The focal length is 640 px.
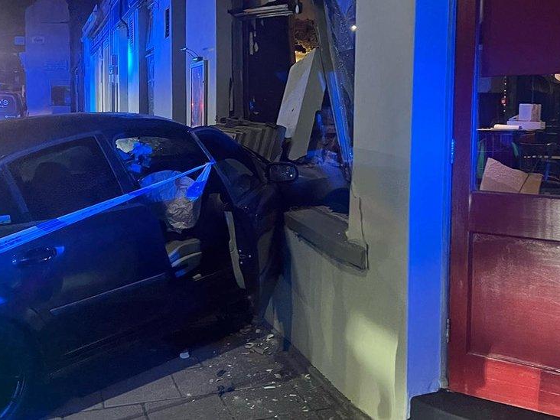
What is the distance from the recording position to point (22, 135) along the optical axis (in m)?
3.84

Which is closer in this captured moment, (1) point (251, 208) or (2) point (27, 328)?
(2) point (27, 328)

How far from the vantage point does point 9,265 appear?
3.47 metres

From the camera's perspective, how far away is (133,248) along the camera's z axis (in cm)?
417

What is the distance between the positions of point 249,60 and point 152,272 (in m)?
5.24

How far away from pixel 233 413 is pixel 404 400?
3.78ft

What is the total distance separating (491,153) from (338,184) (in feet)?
7.73

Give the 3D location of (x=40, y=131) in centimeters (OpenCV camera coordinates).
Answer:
(-147, -48, 393)

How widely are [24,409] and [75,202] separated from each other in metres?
1.30

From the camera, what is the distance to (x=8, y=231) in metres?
3.53

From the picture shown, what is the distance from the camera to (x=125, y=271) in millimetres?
4121

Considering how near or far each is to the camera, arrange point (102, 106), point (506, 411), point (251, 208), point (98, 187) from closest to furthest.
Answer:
point (506, 411) < point (98, 187) < point (251, 208) < point (102, 106)

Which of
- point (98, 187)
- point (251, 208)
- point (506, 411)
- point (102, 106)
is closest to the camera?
point (506, 411)

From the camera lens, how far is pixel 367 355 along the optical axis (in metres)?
3.68

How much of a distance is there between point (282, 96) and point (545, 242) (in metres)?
6.41

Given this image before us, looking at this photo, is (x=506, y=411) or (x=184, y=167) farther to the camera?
(x=184, y=167)

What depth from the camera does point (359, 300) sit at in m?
3.78

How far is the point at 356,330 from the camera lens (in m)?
3.82

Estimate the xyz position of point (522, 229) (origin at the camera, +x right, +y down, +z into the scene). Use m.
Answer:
(1.16, 0.10, 3.06)

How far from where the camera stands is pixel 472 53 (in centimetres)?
316

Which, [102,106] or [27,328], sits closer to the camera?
[27,328]

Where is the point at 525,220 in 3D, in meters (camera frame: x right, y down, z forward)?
(1.17, 0.05, 3.05)

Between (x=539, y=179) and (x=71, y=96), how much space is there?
32.5 m
